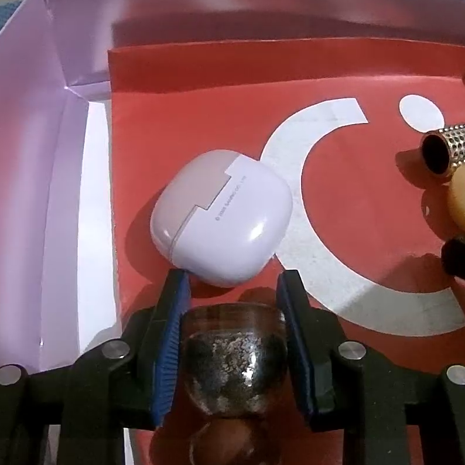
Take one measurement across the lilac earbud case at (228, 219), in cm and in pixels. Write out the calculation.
Real size ≈ 4.6 cm
Edges: (165, 187), (279, 245)
Size in pixels = sqrt((279 - 165)^2 + (245 - 187)^2) = 128 px
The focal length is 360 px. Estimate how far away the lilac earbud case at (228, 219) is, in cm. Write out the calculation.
Distance = focal length * real size / size in pixels = 360 * 4.6 / 128 = 12.9 cm
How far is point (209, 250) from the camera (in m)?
0.12
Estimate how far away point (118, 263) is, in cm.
13.3
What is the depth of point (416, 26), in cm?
19.4
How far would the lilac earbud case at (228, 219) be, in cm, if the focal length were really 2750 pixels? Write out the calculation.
Distance = focal length * real size / size in pixels = 2750 * 4.6 / 128 = 98.8 cm
